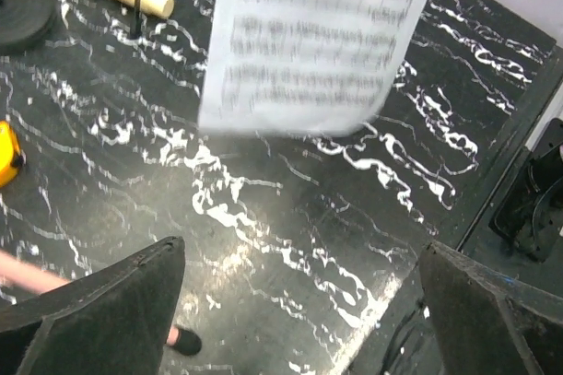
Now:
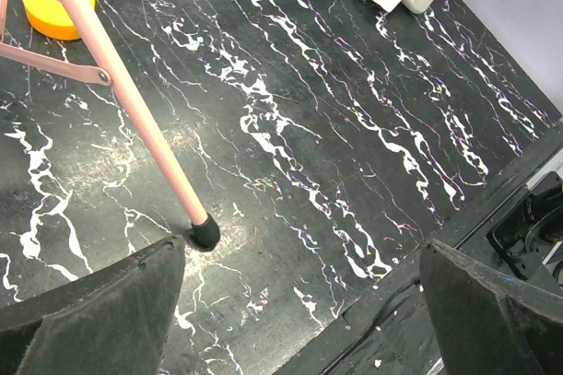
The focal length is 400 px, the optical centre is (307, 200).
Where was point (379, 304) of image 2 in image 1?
[385, 343]
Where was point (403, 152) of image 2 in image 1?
[375, 165]
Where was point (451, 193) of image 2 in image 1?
[439, 191]
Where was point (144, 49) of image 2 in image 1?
[76, 162]
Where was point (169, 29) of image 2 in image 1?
[95, 128]
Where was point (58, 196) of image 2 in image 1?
hidden
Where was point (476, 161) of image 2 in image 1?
[462, 141]
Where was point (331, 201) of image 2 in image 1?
[307, 254]
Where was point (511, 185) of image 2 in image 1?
[510, 149]
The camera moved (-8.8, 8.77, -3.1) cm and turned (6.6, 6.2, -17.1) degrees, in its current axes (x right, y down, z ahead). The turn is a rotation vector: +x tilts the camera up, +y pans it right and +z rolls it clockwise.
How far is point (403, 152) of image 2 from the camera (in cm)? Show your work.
In image 1: (375, 165)
Lens distortion: small
Corrected for the turn = (375, 165) rotated by (-6.6, -6.2, 17.1) degrees = (332, 226)
Disparity in y = 226 - 152 = 74 px
Pixels from centre = 226 - 200 = 26 px
Depth = (focal length * move down - pixels from centre * move ahead) / disparity = (400 * 8.77 - 26 * (-3.1)) / 74 = (3508 - (-80.6)) / 74 = 3588.6 / 74 = 48.5 cm
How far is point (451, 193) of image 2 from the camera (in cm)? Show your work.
In image 1: (439, 191)
Lens distortion: small
Corrected for the turn = (439, 191) rotated by (-6.6, -6.2, 17.1) degrees = (384, 268)
Disparity in y = 268 - 193 = 75 px
Pixels from centre = 268 - 200 = 68 px
Depth = (focal length * move down - pixels from centre * move ahead) / disparity = (400 * 8.77 - 68 * (-3.1)) / 75 = (3508 - (-210.8)) / 75 = 3718.8 / 75 = 49.6 cm
